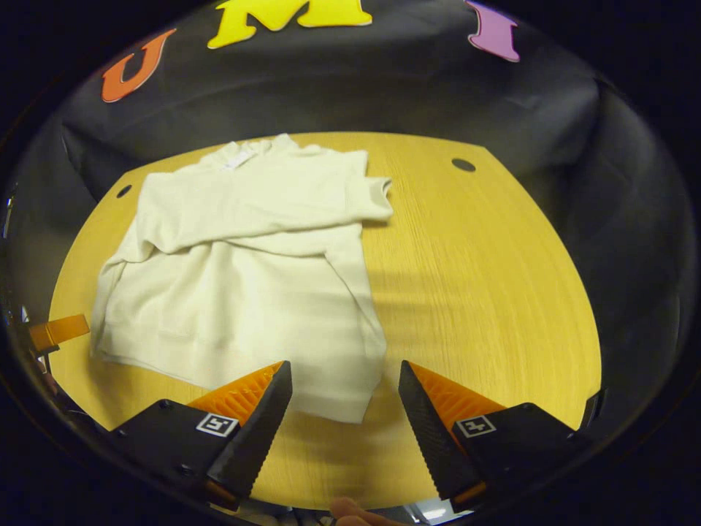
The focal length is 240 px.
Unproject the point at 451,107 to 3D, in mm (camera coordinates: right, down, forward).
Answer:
(259, -451, 431)

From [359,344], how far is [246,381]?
12.2 centimetres

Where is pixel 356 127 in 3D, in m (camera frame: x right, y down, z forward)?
(0.017, -0.392, 0.507)

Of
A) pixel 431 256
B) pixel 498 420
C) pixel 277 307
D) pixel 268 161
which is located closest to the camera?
pixel 498 420

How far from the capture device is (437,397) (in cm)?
9.4

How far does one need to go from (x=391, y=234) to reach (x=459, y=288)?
0.386 feet

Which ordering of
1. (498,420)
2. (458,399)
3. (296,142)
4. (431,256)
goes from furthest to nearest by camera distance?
(296,142), (431,256), (458,399), (498,420)

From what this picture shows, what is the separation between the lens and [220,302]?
21.6 cm

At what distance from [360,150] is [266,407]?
517mm

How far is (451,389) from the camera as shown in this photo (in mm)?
101

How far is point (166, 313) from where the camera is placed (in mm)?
208

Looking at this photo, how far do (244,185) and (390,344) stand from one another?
0.357 metres

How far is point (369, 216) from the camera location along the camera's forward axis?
29.1cm

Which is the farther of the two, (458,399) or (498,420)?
(458,399)

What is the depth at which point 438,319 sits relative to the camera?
23.1 cm

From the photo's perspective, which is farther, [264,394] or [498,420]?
[264,394]

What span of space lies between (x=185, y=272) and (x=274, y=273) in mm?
119

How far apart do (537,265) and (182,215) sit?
535 mm

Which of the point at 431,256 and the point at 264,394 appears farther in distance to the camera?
the point at 431,256

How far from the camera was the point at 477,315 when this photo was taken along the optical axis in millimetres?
232

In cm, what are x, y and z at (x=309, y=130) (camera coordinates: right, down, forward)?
(-10.1, -38.4, 50.5)

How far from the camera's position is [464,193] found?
1.216 feet

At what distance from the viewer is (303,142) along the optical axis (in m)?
0.479
